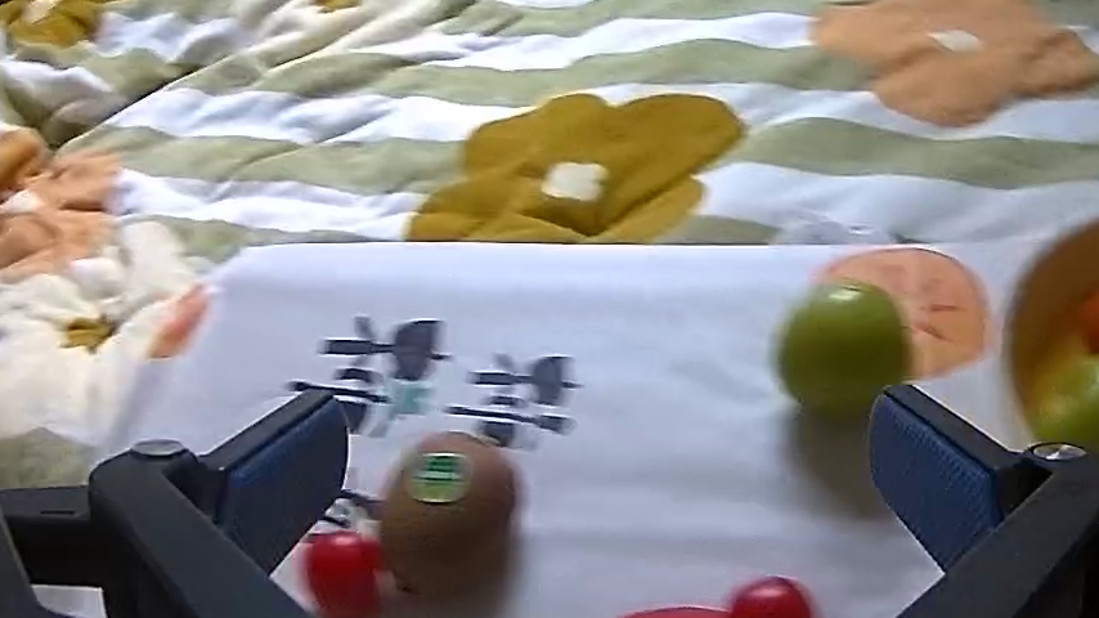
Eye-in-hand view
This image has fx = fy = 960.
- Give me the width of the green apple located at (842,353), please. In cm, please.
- Approx. 5.1 cm
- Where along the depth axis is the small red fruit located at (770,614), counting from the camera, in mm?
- Approx. 287 mm
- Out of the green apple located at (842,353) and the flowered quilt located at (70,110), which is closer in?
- The green apple
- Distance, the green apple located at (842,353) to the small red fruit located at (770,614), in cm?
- Approx. 10.7 cm
